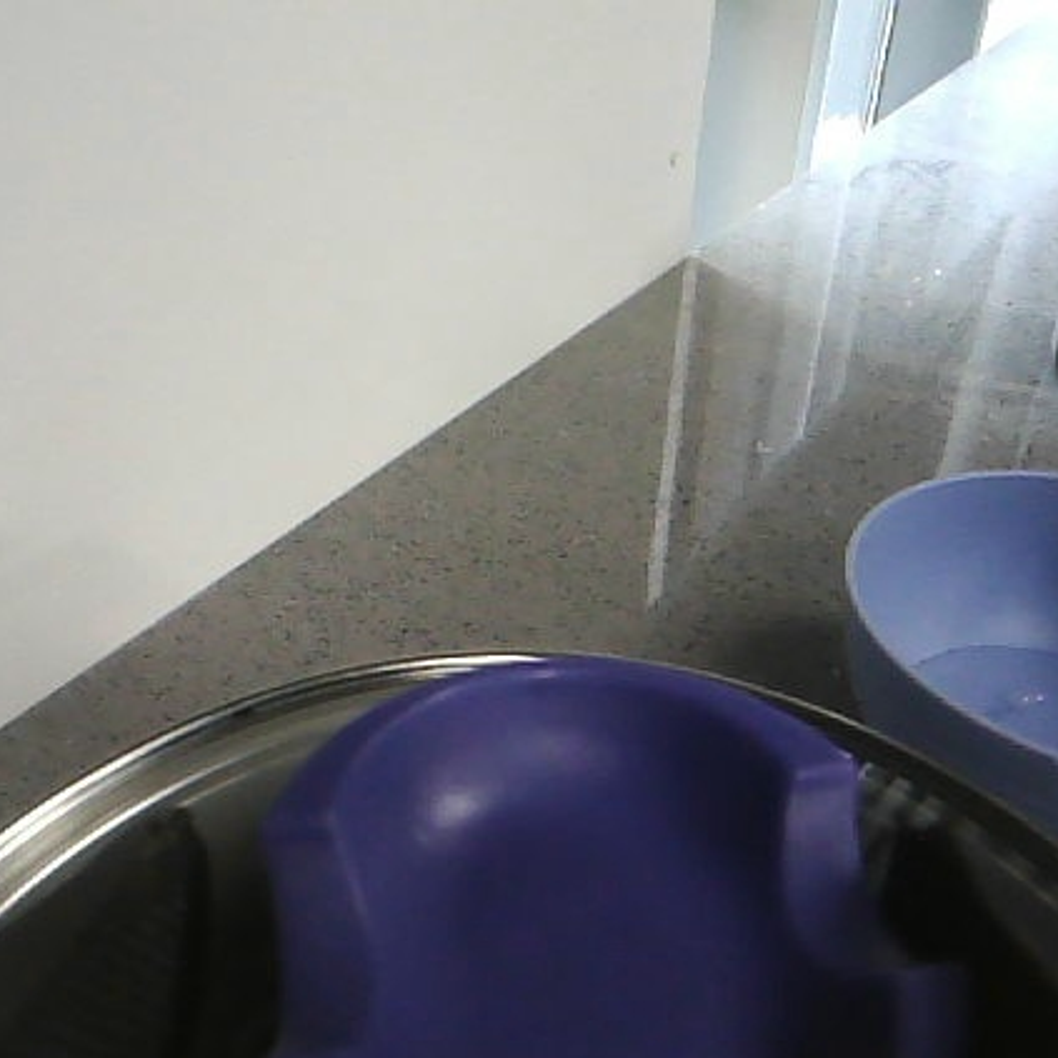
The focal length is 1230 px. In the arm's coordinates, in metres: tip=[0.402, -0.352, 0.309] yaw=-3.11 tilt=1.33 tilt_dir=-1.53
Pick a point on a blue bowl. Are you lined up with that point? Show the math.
Blue bowl: pixel (594, 969)
Where the gripper would land if it went straight down: (545, 901)
Gap right in the image ≈ 0.005 m
Gap up in the image ≈ -0.007 m
Image right, in the arm's axes = (cos(yaw), sin(yaw)) = (cos(-3.11), sin(-3.11)) = (-1.000, -0.032)
Image up, in the arm's axes = (-sin(yaw), cos(yaw)) = (0.032, -1.000)
Move = gap right × image right + gap up × image up = 0.005 × (-1.000, -0.032) + (-0.007) × (0.032, -1.000) = (-0.005, 0.007) m
New position = tip + move = (0.402, -0.352) + (-0.005, 0.007) = (0.397, -0.345) m
Distance to move = √((-0.005)² + 0.007²) = 0.009 m
Lined up (within 0.02 m)? 0.009 < 0.02, so yes
